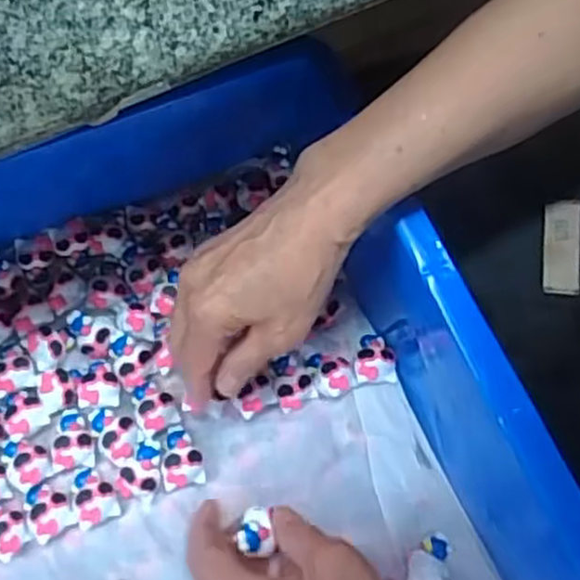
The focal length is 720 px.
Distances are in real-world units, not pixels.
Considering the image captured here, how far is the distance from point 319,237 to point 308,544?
153 mm

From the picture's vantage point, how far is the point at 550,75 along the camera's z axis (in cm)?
33.8

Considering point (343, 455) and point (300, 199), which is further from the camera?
point (343, 455)

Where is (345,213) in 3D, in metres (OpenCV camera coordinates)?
(0.026, -0.038, 0.352)

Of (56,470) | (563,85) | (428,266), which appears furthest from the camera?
(56,470)

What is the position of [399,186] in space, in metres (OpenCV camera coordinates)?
(0.052, -0.052, 0.353)

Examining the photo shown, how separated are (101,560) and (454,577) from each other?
0.663ft

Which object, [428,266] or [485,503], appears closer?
[428,266]

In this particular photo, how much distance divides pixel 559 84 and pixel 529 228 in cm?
17.2

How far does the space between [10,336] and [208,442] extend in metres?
0.143

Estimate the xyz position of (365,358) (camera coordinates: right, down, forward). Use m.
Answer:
(0.044, 0.039, 0.475)

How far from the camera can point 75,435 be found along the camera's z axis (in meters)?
0.445

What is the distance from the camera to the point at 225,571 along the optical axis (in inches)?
14.84

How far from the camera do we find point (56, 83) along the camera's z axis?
27.3 cm

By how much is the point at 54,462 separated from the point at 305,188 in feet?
0.756

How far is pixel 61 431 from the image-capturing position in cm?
45.3

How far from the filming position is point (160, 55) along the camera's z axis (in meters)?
0.280

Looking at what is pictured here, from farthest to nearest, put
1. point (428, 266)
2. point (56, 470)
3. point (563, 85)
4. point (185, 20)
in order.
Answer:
point (56, 470)
point (428, 266)
point (563, 85)
point (185, 20)

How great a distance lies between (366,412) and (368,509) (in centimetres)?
5.5

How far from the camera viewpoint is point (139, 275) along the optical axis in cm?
46.6

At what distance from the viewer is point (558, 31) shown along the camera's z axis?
1.080 ft

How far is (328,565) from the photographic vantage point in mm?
364
